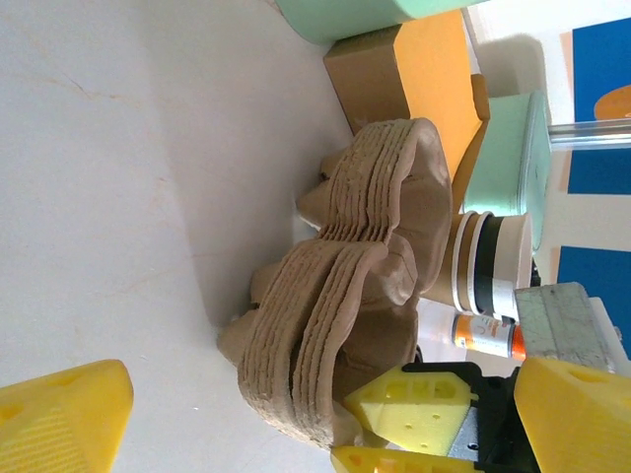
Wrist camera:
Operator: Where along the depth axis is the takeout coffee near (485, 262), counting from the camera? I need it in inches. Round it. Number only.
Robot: 11
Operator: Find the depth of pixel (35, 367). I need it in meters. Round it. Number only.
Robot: 0.15
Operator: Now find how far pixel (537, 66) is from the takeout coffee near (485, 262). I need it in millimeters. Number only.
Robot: 548
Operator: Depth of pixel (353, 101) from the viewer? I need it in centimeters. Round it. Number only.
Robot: 31
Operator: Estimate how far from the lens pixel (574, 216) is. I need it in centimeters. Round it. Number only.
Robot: 75
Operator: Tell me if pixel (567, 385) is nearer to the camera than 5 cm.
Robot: No
